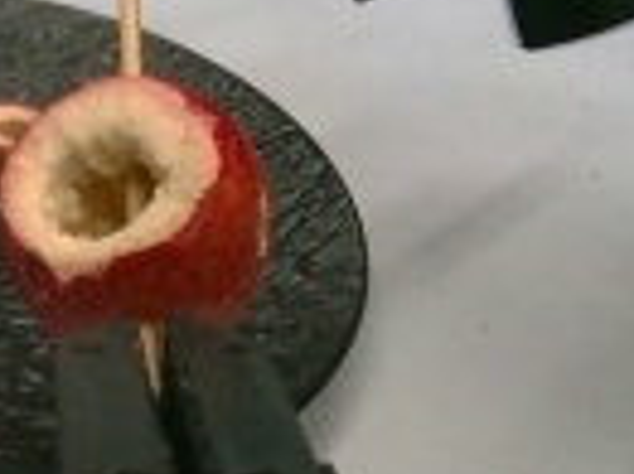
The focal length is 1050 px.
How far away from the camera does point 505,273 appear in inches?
12.53

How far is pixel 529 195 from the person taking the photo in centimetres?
35.7

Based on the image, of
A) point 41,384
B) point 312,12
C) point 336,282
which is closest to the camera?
point 41,384

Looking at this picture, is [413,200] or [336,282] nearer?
[336,282]

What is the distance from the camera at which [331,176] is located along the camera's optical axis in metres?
0.290

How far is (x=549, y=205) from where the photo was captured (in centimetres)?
35.6

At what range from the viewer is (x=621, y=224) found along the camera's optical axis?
0.356 m

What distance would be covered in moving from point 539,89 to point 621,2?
10.26 inches

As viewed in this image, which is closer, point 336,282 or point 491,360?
point 336,282

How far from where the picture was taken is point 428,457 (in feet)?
0.815

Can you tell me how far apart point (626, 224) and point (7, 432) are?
223mm

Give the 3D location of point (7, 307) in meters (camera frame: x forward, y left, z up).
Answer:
(0.233, 0.070, -0.015)

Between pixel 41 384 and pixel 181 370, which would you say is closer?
pixel 181 370

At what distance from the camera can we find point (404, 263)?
1.017 ft

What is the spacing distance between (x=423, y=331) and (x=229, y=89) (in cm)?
9.1

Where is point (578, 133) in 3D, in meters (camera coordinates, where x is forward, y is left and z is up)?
(0.403, -0.086, 0.034)

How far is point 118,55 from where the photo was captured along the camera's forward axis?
32.2 cm

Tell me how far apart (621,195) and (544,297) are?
7.2 centimetres

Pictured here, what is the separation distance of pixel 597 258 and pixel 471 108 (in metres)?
0.085

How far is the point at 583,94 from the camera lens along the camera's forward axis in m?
0.428

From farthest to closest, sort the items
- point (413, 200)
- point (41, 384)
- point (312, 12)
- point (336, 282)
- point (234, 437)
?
point (312, 12) → point (413, 200) → point (336, 282) → point (41, 384) → point (234, 437)

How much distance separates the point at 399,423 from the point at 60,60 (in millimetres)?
149

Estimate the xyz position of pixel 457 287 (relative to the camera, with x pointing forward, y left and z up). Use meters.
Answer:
(0.306, -0.036, -0.015)
